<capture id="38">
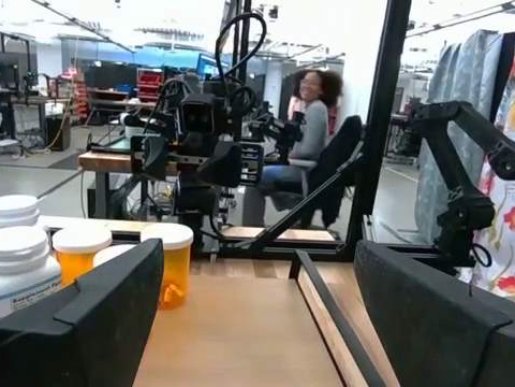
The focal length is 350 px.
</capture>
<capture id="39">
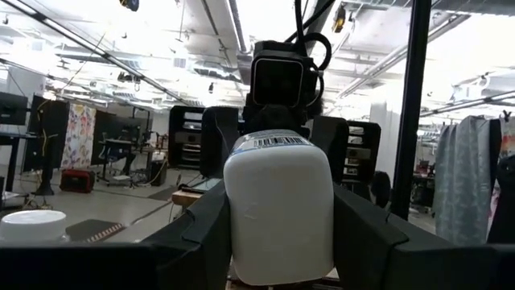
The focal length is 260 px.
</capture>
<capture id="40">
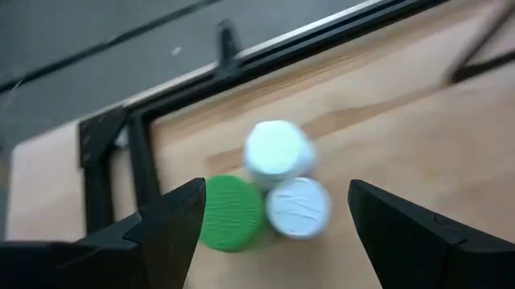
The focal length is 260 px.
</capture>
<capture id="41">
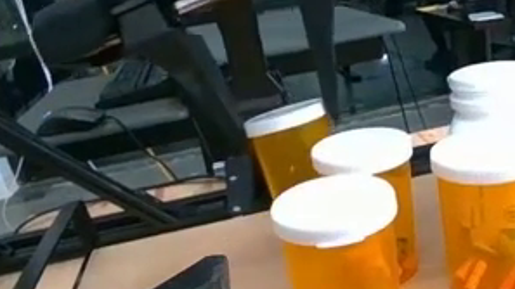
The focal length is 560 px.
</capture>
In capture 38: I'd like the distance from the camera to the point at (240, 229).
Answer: 776 millimeters
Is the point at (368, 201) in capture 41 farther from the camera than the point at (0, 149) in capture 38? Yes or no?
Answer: no
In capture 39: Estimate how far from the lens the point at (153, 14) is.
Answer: 3668 millimeters
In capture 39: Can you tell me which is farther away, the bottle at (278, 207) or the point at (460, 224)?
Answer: the point at (460, 224)
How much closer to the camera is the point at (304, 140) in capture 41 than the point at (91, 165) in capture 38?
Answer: 1296 millimeters
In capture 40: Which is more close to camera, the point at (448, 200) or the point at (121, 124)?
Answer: the point at (448, 200)
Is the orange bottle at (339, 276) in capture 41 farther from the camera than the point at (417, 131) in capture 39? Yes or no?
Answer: no
